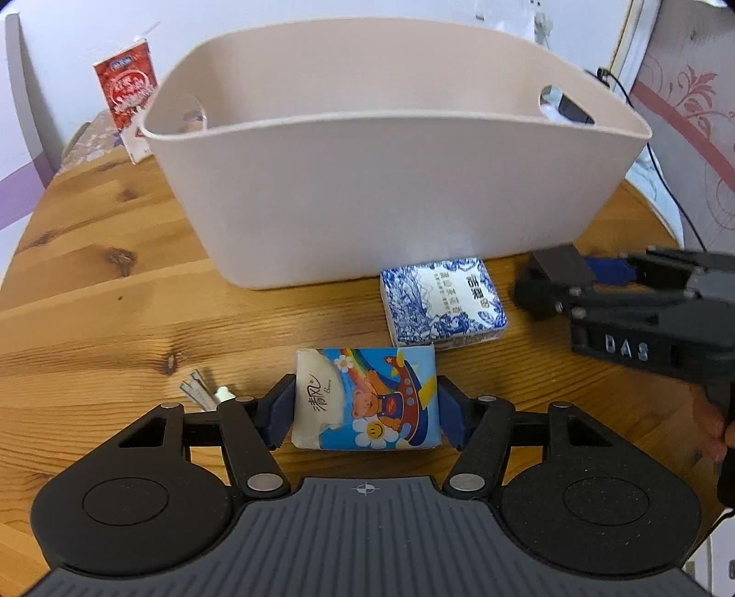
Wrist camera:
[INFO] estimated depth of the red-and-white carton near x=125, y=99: 22cm
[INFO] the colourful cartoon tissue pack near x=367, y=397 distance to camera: 14cm
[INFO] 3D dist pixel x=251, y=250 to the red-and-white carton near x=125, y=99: 25cm
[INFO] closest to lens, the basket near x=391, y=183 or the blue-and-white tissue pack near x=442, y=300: the basket
